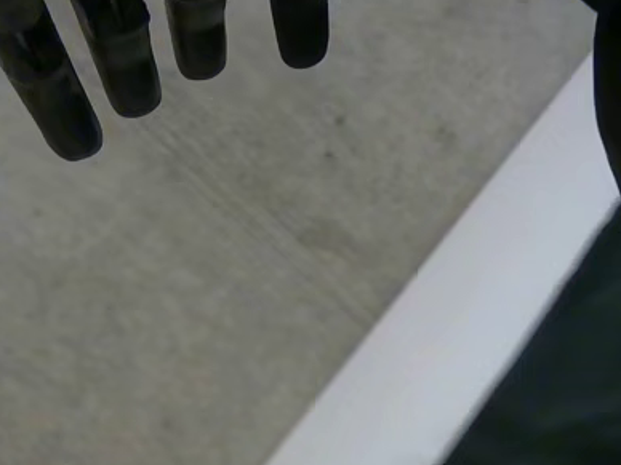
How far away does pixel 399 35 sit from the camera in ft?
2.30

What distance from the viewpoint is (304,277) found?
63.8 centimetres

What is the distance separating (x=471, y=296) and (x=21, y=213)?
1.317ft

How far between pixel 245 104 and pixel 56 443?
0.37 metres

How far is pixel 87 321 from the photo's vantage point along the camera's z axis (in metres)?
0.57

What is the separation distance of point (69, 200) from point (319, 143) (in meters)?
0.25

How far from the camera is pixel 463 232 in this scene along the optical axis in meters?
0.64

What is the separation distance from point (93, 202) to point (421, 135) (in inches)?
13.69

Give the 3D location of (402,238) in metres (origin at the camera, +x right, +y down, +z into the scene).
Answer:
(0.098, 0.008, 0.673)

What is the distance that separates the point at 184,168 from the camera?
2.028ft

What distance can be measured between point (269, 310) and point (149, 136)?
20.4 centimetres

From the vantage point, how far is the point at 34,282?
566 millimetres

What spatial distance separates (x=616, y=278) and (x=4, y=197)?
0.50 meters

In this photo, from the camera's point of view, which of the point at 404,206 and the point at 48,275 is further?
the point at 404,206

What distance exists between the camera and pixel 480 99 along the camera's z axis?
28.36 inches

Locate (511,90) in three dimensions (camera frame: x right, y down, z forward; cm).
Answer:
(23.0, -16.2, 73.4)

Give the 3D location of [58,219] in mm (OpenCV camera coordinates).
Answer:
(-231, -11, 579)

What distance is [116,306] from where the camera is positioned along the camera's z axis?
22.97 inches

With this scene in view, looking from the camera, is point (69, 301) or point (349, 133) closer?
point (69, 301)

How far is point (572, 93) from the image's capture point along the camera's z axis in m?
0.70
